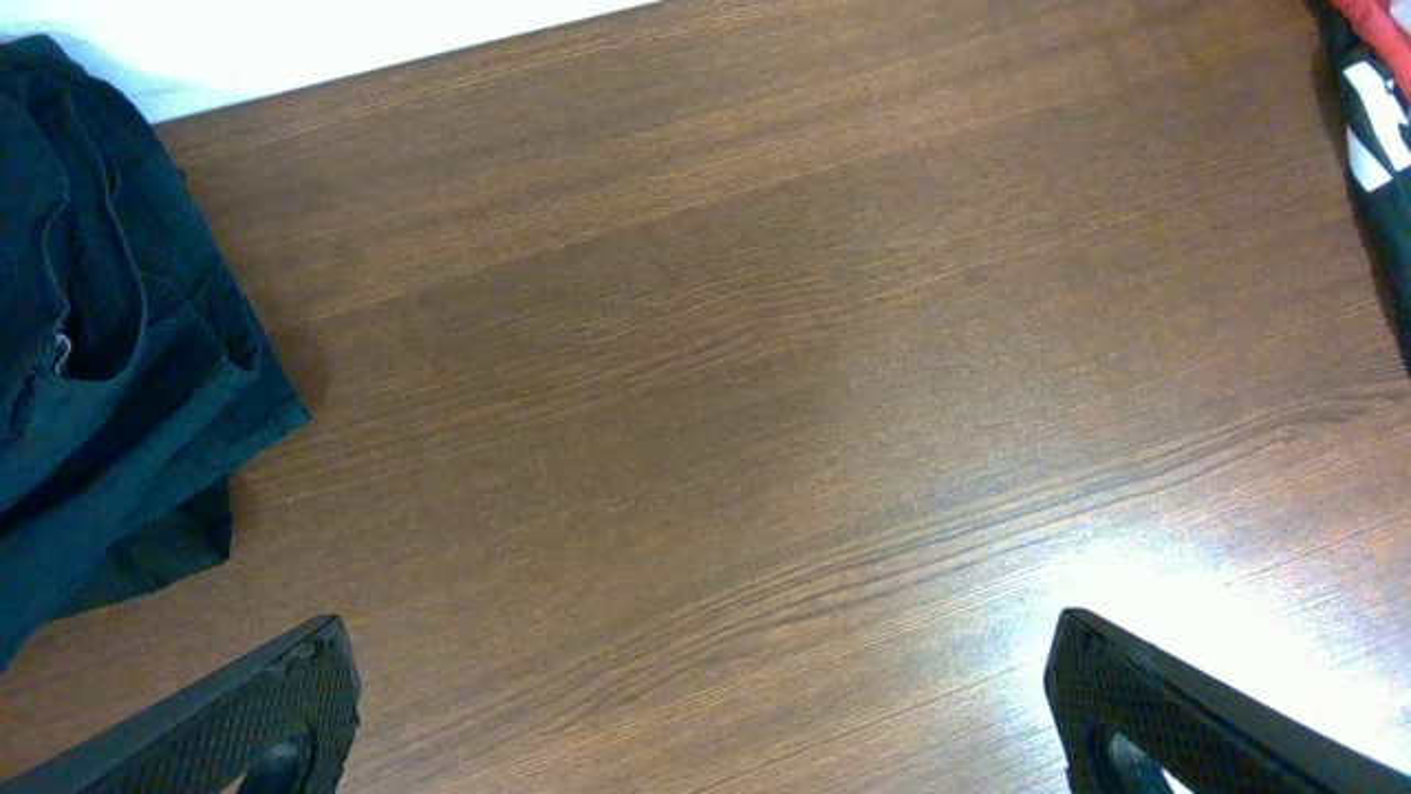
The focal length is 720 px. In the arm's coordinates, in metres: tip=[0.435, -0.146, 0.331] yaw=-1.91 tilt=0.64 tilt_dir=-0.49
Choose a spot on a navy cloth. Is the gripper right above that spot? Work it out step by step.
Navy cloth: at (148, 398)
Going straight down, the gripper lands at: (644, 553)
Gap right in the image ~ -0.259 m
Gap up in the image ~ 0.079 m
Image right, in the arm's axes = (cos(yaw), sin(yaw)) = (cos(-1.91), sin(-1.91)) = (-0.333, -0.943)
Image up, in the arm's axes = (-sin(yaw), cos(yaw)) = (0.943, -0.333)
Move = gap right * image right + gap up * image up = -0.259 * (-0.333, -0.943) + 0.079 * (0.943, -0.333) = (0.161, 0.218) m
Goal = tip + move = (0.435, -0.146) + (0.161, 0.218) = (0.596, 0.072) m
Length of the move = sqrt(0.161**2 + 0.218**2) = 0.271 m
Lined up (within 0.02 m)? 0.271 >= 0.02, so no
